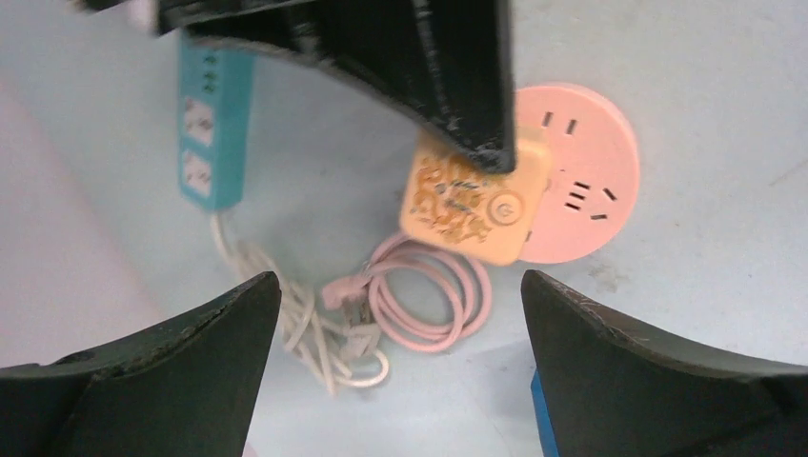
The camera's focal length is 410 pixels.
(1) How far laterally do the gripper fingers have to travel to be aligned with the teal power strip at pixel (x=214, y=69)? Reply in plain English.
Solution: The lateral shift required before the jaws line up with the teal power strip is 14.0 cm to the left.
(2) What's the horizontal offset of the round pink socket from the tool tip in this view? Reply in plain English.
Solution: The left/right gap between the gripper fingers and the round pink socket measures 10.1 cm to the right.
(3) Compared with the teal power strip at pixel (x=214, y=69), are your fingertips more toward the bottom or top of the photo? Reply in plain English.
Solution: The fingertips are nearer the bottom of the photo than the teal power strip at pixel (x=214, y=69).
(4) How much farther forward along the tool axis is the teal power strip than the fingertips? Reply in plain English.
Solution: Along the gripper's pointing direction, the teal power strip lies ahead of the fingertips by 20.5 cm.
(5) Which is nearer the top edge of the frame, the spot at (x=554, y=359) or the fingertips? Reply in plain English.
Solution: The fingertips are closer to the top edge than the spot at (x=554, y=359).
